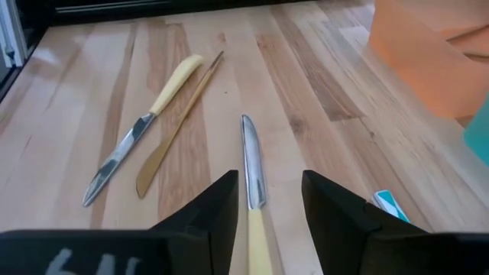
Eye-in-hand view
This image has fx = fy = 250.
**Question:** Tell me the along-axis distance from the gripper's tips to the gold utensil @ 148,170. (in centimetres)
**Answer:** About 10.6 centimetres.

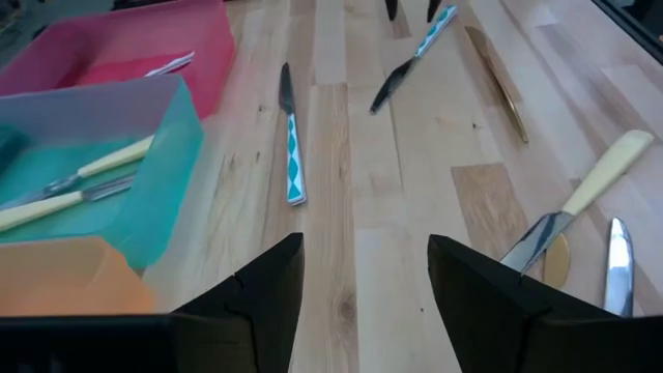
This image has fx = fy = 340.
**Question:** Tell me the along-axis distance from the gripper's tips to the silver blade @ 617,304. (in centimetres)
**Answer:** About 7.2 centimetres.

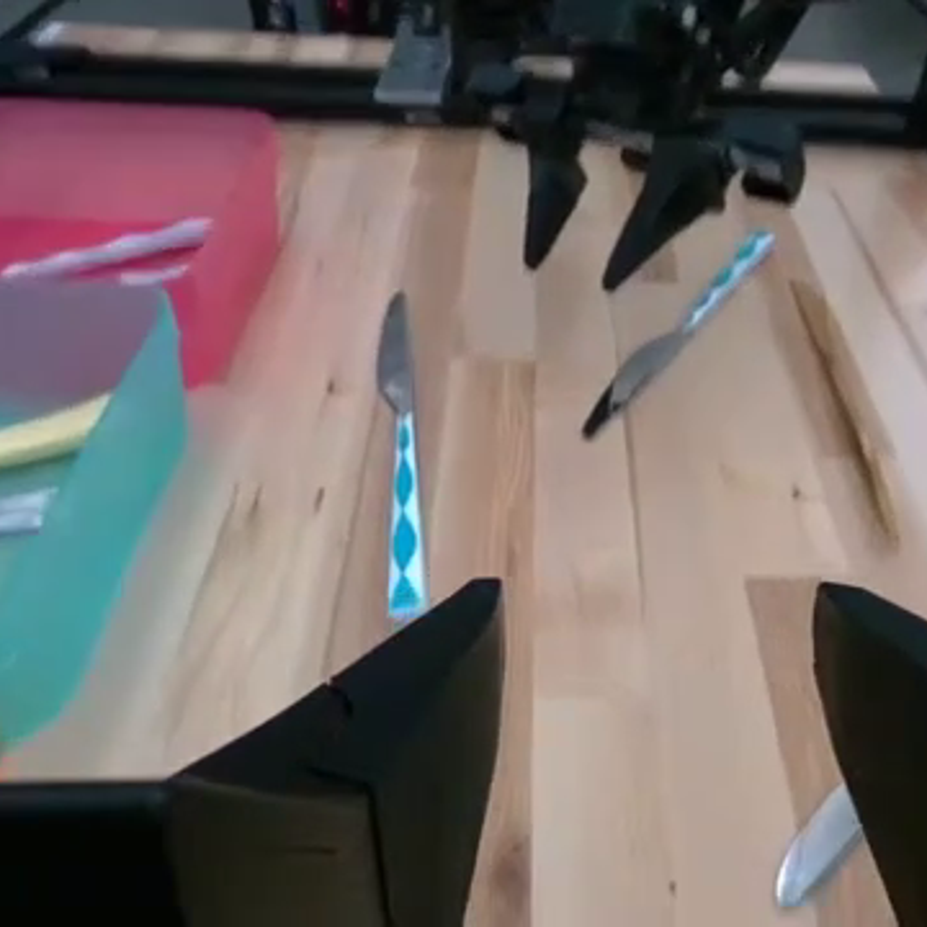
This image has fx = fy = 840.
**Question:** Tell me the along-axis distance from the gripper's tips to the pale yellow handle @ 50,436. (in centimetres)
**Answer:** About 23.8 centimetres.

